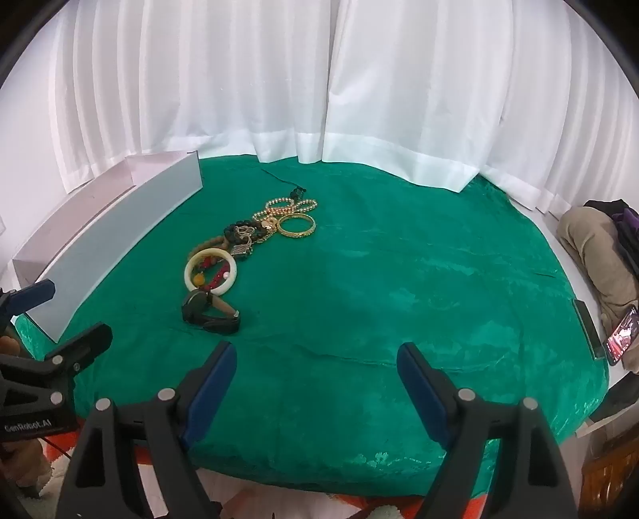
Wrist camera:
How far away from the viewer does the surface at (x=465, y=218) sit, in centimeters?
Maybe 47.4 cm.
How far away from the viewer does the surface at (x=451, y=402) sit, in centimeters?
Maybe 6.6 cm.
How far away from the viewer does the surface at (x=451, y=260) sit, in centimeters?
Maybe 36.1 cm.
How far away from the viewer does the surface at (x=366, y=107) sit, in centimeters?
Maybe 52.5 cm.
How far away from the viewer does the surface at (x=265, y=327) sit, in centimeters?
Maybe 25.3 cm.
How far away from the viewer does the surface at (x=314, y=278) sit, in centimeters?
Maybe 31.2 cm.
